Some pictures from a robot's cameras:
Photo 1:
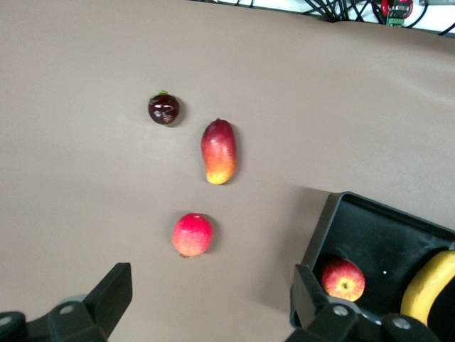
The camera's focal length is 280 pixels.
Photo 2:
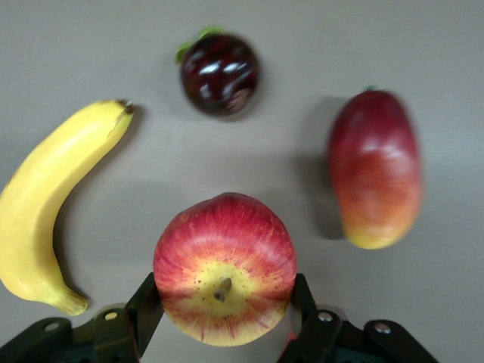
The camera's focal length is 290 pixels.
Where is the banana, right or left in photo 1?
right
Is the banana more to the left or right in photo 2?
left
